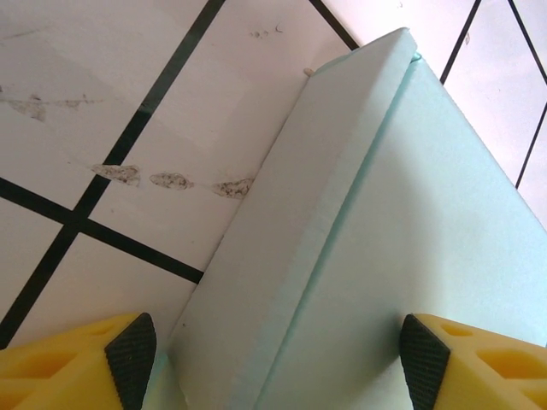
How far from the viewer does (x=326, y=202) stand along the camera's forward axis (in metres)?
0.075

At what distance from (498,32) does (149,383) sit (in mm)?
229

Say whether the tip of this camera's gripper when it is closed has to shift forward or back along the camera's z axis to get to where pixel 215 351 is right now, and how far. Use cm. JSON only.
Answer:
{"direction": "back", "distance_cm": 1.8}

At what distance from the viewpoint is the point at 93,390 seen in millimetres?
65

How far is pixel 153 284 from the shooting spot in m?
0.096

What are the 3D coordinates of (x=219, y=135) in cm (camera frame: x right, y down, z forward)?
(-1.6, -2.2, 10.2)

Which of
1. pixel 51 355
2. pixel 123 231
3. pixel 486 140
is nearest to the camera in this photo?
pixel 51 355

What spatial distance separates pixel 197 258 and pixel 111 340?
0.035 metres

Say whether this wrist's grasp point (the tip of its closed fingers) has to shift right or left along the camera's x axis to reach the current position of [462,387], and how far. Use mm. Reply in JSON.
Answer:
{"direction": "right", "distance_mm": 35}

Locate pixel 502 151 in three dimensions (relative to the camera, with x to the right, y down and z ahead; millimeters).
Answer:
(135, -32, 195)

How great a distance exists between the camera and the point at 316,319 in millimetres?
77

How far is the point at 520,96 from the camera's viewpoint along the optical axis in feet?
0.654

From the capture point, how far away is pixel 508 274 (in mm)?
117

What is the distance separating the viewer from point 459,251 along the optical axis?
0.331 ft

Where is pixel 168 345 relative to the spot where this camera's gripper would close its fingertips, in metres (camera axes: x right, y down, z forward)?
(-0.031, 0.006, 0.004)

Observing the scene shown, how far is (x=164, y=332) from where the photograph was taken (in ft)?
0.325

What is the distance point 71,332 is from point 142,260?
2.4 centimetres

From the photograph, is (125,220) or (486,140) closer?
(125,220)

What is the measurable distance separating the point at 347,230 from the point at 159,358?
66mm

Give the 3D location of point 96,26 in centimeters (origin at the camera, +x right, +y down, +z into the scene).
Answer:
(-4.3, -4.4, 8.2)

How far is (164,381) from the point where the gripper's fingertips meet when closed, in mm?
35

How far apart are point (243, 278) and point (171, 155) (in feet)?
0.133

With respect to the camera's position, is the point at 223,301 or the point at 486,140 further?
the point at 486,140

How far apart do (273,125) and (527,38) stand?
186 mm

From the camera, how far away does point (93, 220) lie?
87 millimetres

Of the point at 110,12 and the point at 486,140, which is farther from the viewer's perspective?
the point at 486,140

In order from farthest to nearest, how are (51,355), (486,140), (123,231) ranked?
(486,140), (123,231), (51,355)
